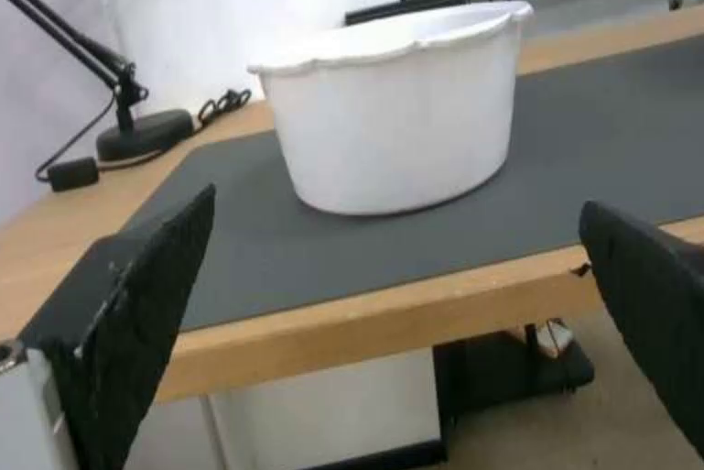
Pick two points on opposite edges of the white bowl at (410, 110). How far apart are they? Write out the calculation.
True size ~ 18.2 cm
Endpoints: (279, 139), (513, 89)
Size in the image = sqrt((513 - 279)**2 + (139 - 89)**2) = 239 px
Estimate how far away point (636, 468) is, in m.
1.056
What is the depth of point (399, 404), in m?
1.111
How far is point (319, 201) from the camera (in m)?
0.351
